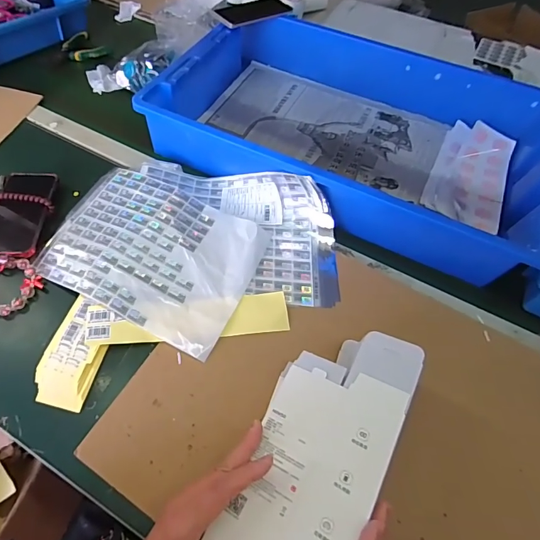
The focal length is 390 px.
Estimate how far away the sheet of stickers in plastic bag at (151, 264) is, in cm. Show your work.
Edges: (70, 210), (240, 300)
Physical size: about 27.6 cm
Size in the image = sqrt((240 - 70)^2 + (300 - 210)^2) = 192 px
Depth = focal length * physical size / size in the image = 390 * 27.6 / 192 = 56.1 cm
